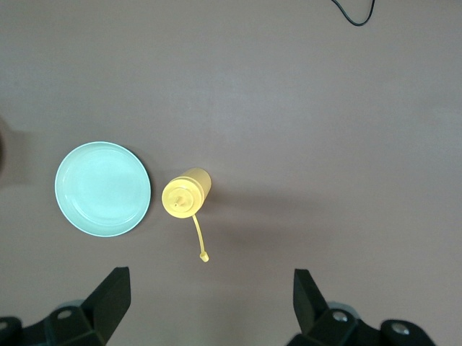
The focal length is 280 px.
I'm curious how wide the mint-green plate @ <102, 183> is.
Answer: My estimate is 7.7 inches.
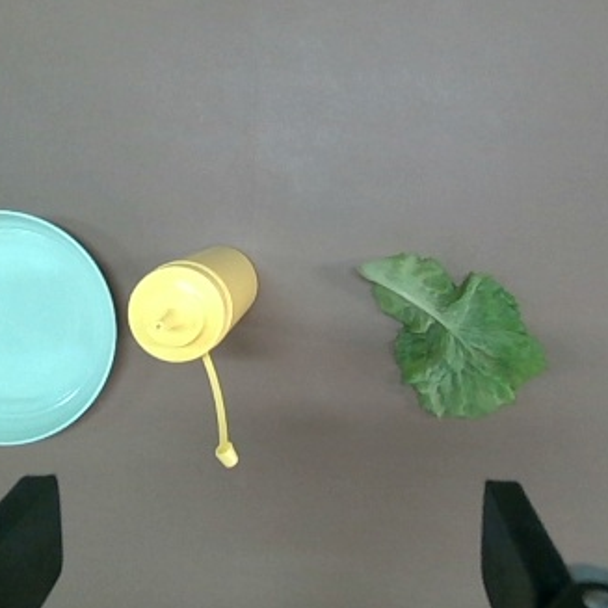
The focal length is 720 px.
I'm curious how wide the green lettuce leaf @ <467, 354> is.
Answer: My estimate is 4.3 inches.
